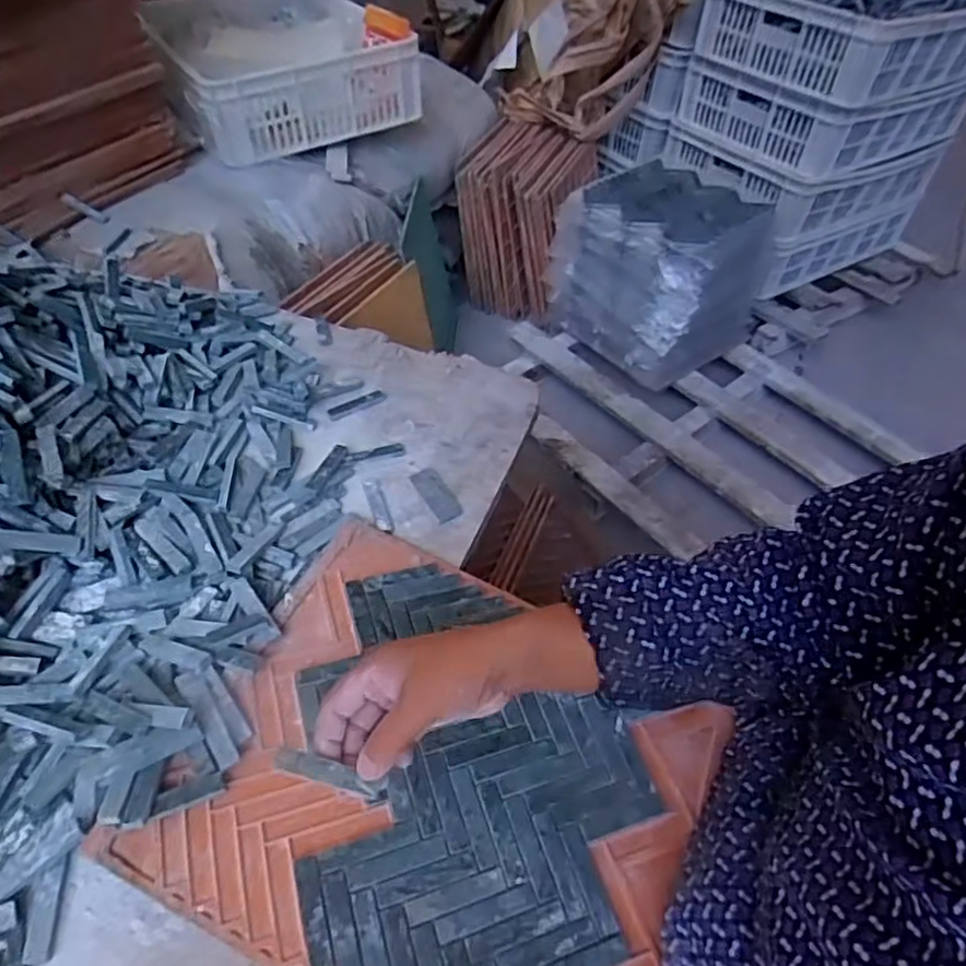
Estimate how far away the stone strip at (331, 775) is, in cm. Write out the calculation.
Edges: (277, 754), (386, 793)
Real span ≈ 6.6 cm
Span in pixels = √((386 - 277)² + (793 - 754)²) = 116 px
Focal length ≈ 670 px
Depth = focal length × real span / span in pixels = 670 × 6.6 / 116 = 38.1 cm
